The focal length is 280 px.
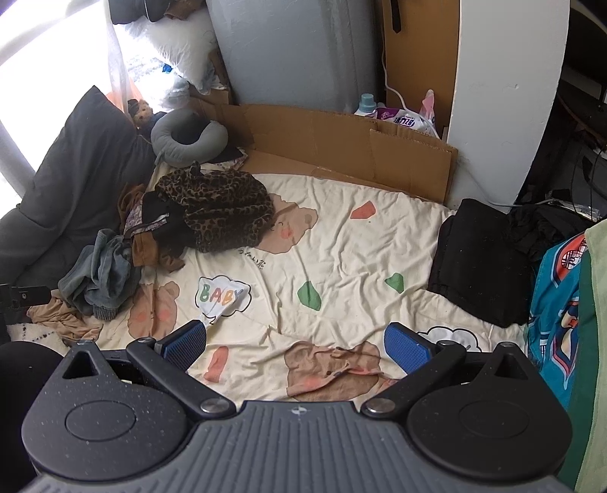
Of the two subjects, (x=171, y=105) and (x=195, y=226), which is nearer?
(x=195, y=226)

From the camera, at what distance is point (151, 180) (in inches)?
36.04

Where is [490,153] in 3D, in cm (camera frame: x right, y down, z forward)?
(48.1, -27.1, 56.0)

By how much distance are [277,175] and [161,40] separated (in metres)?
0.689

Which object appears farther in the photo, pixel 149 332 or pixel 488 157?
pixel 149 332

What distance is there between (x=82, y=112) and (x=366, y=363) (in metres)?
1.166

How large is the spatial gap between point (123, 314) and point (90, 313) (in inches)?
5.59

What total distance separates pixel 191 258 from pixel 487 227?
32.64 inches

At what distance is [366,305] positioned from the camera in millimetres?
632

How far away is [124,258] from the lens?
735mm

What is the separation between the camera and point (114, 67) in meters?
0.698

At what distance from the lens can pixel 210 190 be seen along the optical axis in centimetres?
73.3

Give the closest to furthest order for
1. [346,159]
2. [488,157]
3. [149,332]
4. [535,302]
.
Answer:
[535,302] → [488,157] → [149,332] → [346,159]

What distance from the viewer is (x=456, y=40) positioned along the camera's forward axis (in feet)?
1.860

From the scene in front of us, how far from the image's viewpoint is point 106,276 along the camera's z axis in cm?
65.7

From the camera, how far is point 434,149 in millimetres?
606

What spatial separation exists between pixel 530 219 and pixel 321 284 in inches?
23.60

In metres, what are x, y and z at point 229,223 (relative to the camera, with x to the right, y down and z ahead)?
(-0.187, -0.101, 0.743)

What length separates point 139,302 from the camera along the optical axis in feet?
2.408

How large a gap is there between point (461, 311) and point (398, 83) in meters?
0.780

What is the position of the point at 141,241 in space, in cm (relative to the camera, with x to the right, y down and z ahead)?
(-46.3, -5.9, 74.4)

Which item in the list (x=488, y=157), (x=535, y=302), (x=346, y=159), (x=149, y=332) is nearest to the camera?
(x=535, y=302)

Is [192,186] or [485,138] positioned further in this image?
[192,186]
